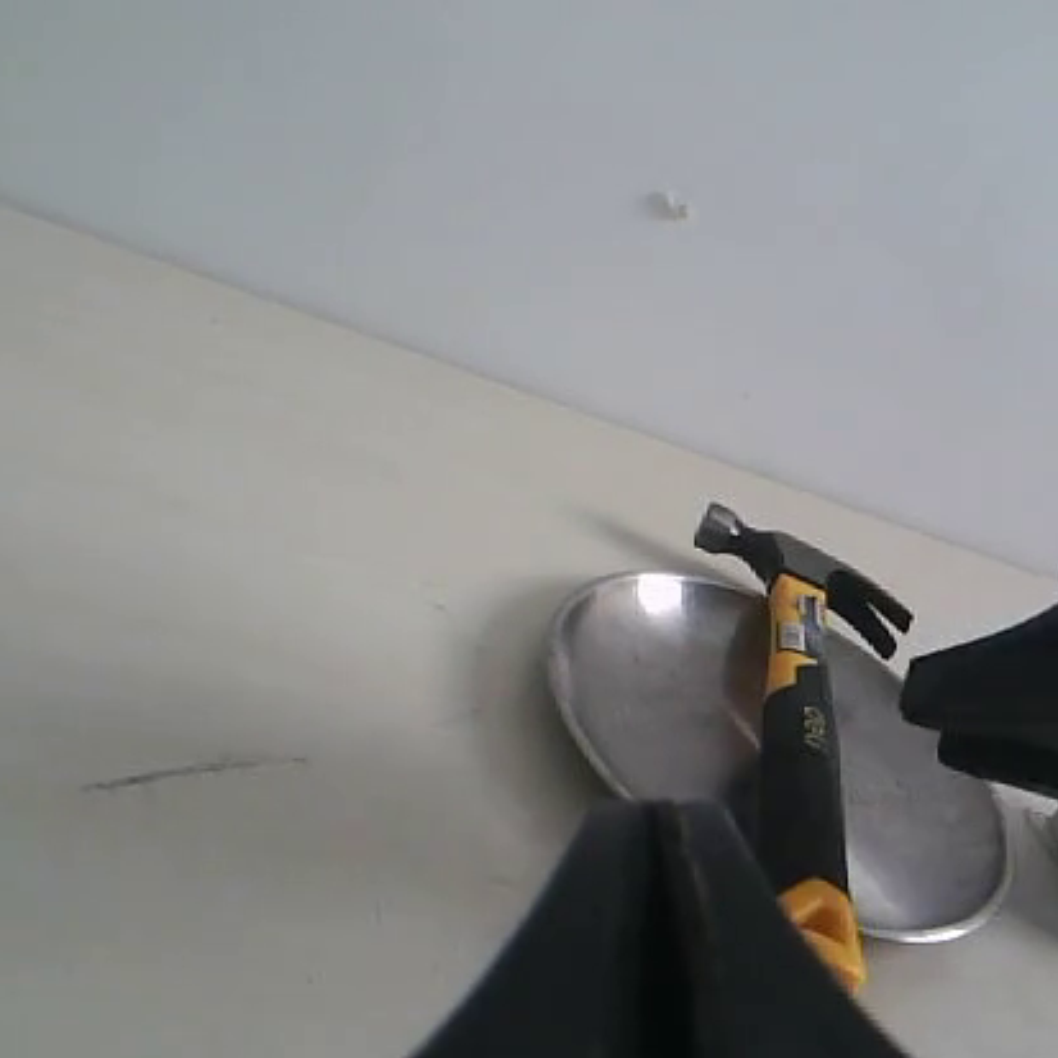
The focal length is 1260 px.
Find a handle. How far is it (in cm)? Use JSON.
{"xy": [797, 826], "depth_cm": 39.7}
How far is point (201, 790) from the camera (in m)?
0.362
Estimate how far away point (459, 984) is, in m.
0.345
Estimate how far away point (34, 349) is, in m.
0.515
